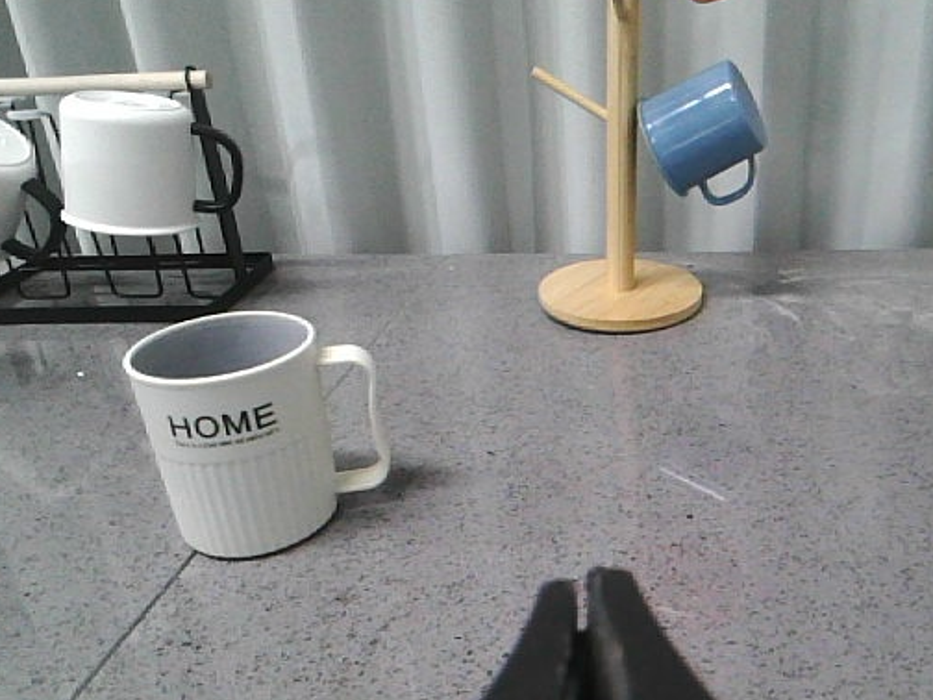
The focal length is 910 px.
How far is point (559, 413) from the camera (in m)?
0.55
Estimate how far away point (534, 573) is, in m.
0.41
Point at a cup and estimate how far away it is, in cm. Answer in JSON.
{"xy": [223, 382], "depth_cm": 38.7}
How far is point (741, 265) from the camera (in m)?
0.77
